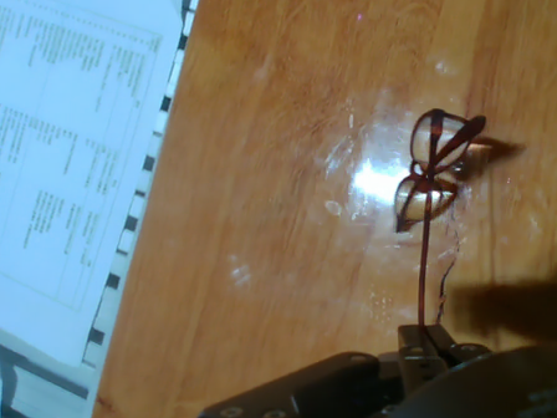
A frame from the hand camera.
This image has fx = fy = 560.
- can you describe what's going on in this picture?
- a dark gripper at the bottom is by a pair of dark-framed glasses over a shiny wooden surface. a bright light is reflecting off the wood next to the glasses. on the left there's a white sheet covered in printed text, partly out of view.
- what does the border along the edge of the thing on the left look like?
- it has alternating black and white blocks, like a checkered strip.
- How far away does point <152, 72> sit from the point where this was shot (meters)?
- 0.417 metres
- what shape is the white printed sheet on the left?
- rectangular, partly cut off
- Please compare point <29, 381> and point <308, 5> and say which is nearer to the camera.
- point <308, 5>
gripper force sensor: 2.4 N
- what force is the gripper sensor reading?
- the gripper force sensor reads 2.4 N.
- distance from camera to point <287, 198> (meters)?
- 0.384 metres
- Find the distance between the wooden table at <294, 270> and the camera. Answer in meters.
- 0.384 metres
